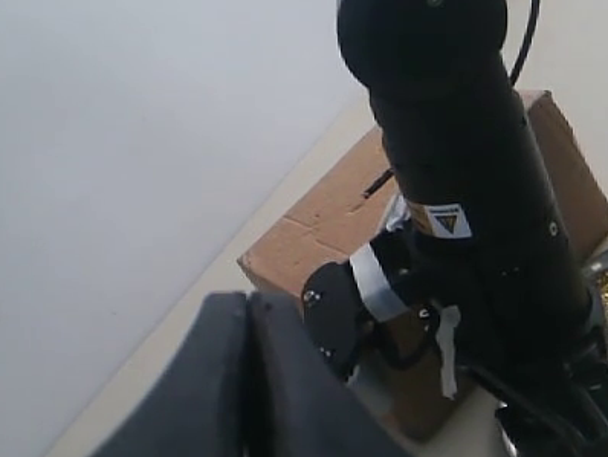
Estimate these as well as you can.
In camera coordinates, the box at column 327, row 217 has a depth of 50.7 cm.
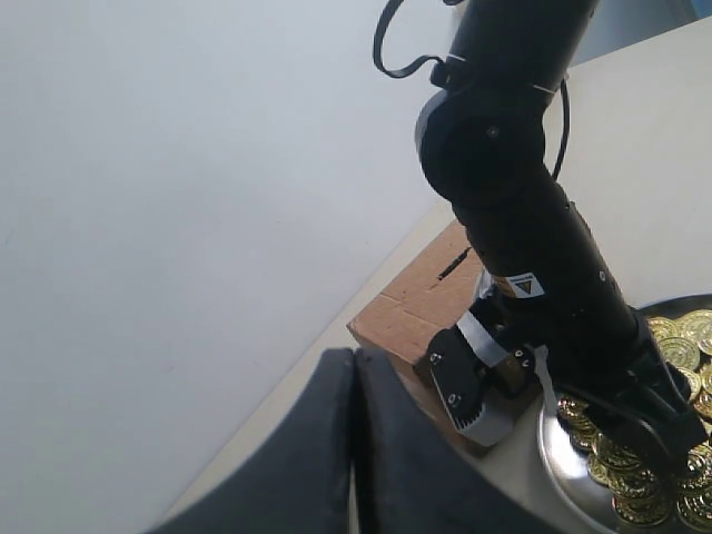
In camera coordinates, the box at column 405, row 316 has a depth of 47.6 cm.
